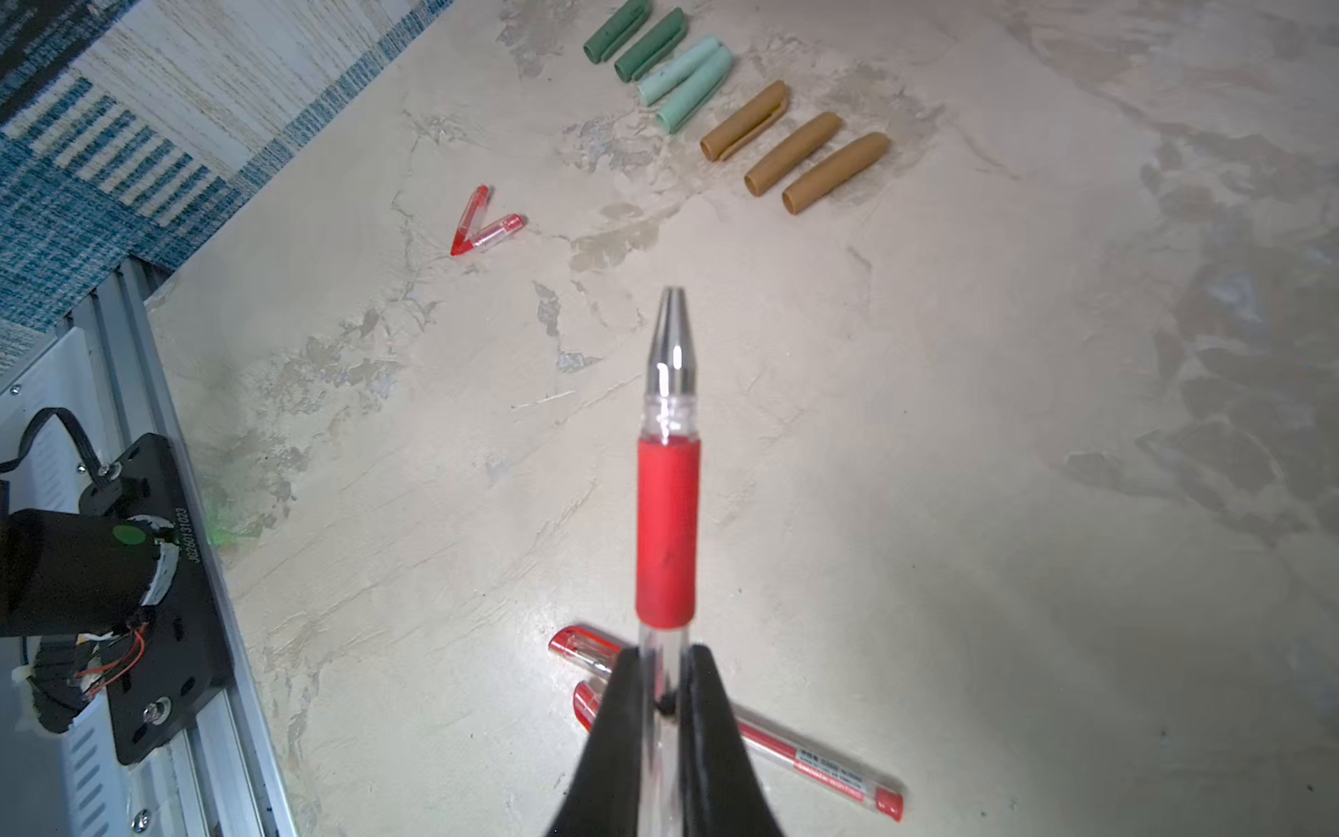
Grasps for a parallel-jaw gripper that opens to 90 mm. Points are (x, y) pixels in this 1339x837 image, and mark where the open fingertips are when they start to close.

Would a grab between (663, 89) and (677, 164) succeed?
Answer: No

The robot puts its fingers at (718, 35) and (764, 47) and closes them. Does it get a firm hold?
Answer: No

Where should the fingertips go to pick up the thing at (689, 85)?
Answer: [[654, 149], [745, 54]]

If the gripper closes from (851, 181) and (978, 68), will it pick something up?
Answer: No

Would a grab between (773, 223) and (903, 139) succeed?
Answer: Yes

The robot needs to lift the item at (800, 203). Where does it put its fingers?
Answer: [[771, 227], [900, 130]]

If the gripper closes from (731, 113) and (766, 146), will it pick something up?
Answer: Yes

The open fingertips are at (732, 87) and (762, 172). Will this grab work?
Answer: No

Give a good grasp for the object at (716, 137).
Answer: [[700, 165], [792, 89]]

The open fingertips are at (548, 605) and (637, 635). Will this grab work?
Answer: No

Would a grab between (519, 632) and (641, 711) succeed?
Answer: Yes

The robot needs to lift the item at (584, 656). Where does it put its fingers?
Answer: [[565, 602], [591, 749]]

